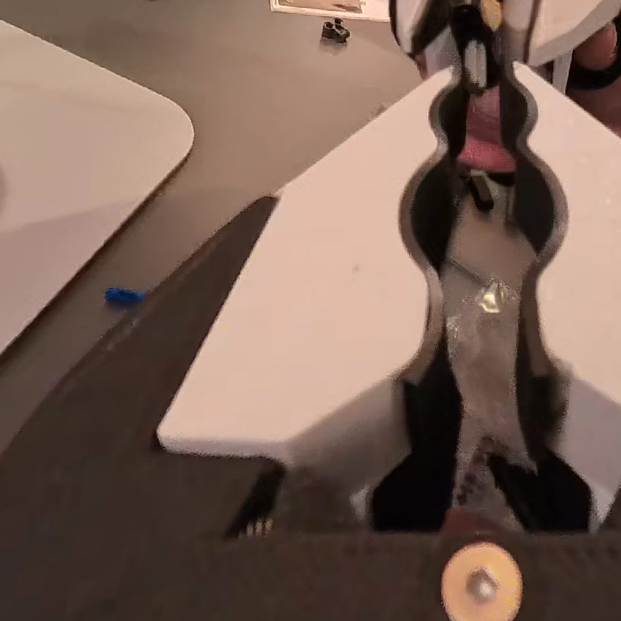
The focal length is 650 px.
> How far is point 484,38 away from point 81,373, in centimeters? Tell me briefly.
About 11 cm apart.
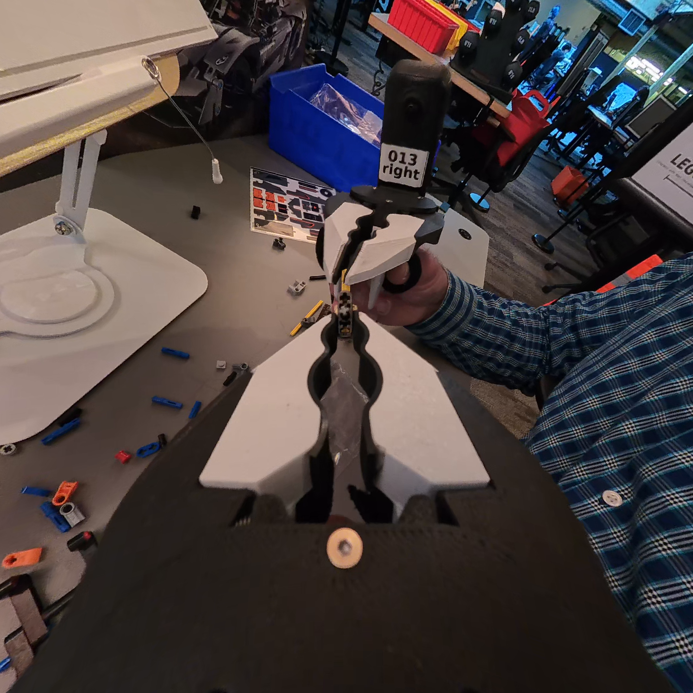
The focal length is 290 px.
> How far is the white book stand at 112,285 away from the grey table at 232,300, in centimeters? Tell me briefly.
About 11 cm apart.
